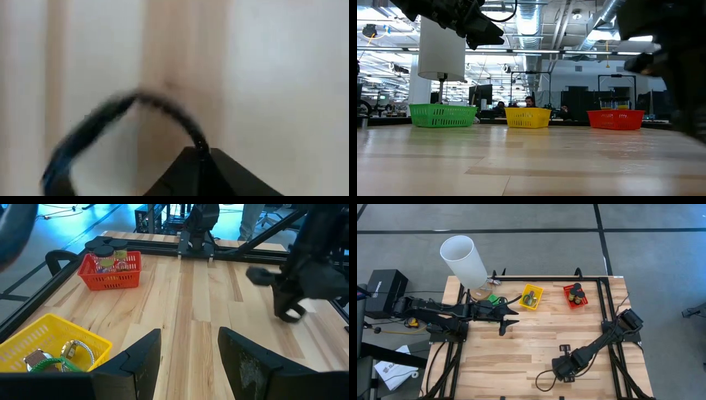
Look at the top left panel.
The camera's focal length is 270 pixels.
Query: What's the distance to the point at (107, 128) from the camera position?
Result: 12.4 centimeters
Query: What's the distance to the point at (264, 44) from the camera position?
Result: 12.1 centimeters
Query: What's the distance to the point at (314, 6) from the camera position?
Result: 12.0 centimeters
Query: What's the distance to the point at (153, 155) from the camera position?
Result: 12.5 centimeters
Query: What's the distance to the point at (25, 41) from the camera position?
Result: 12.1 centimeters
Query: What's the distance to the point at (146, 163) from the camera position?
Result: 12.5 centimeters
